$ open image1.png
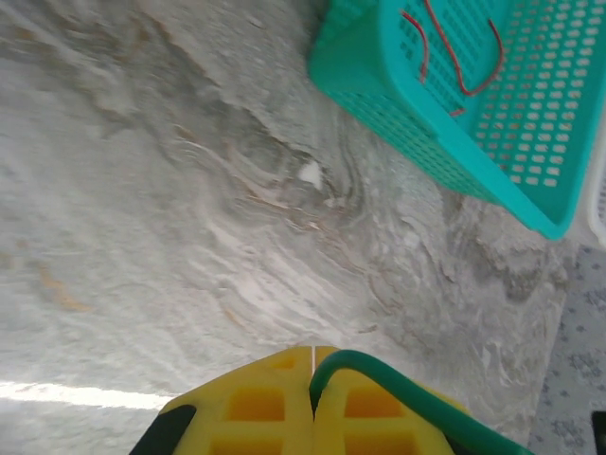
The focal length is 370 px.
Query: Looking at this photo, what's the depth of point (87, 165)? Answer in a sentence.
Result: It's 18.4 centimetres away.
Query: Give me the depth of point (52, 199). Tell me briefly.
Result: Close to 17.7 centimetres.
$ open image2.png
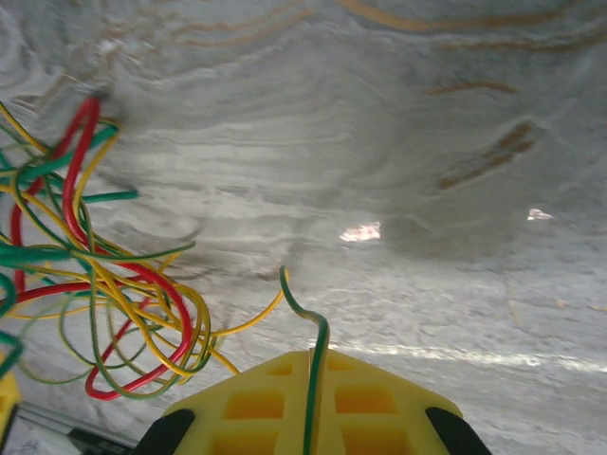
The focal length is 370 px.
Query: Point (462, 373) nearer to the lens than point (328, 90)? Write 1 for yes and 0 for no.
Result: 0
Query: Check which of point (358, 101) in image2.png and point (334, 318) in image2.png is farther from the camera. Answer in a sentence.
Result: My answer is point (334, 318) in image2.png.
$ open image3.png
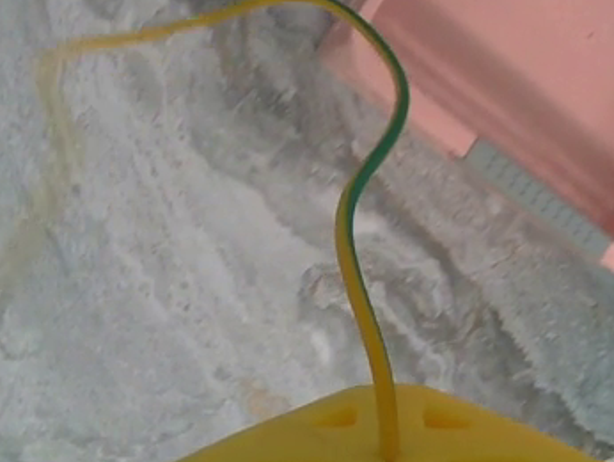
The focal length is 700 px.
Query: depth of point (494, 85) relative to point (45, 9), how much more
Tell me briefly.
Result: Roughly 5.7 centimetres.
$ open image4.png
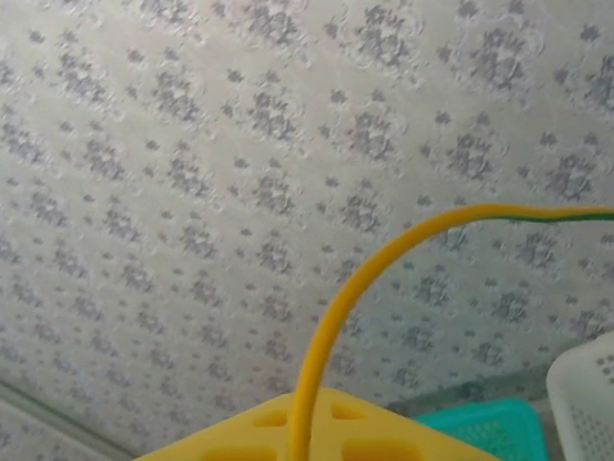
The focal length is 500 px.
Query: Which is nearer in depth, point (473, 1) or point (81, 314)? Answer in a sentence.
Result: Point (473, 1) sits closer.
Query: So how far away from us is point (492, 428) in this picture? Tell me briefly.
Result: Around 56.4 centimetres.
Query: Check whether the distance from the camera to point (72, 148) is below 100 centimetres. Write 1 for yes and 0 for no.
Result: 1
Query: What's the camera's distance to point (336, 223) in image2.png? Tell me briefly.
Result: Looks like 11.0 centimetres.
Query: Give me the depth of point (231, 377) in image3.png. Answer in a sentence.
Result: Its depth is about 33.6 centimetres.
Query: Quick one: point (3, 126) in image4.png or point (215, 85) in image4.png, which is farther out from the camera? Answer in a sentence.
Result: Point (3, 126) in image4.png is the farther one.
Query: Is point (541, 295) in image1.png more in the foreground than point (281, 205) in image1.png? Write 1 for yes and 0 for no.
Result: 0
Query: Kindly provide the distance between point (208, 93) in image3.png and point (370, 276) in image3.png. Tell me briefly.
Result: Estimated: 11.8 centimetres.
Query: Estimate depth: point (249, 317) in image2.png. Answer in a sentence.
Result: The depth is 15.5 centimetres.
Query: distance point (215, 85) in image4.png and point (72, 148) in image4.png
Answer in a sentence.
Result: My estimate is 17.5 centimetres.
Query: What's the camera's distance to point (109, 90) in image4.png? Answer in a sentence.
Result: I'd say 44.2 centimetres.
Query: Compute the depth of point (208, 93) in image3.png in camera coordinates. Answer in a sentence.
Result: Point (208, 93) in image3.png sits about 31.5 centimetres away.
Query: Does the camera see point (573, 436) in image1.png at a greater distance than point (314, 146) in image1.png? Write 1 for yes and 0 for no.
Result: 1
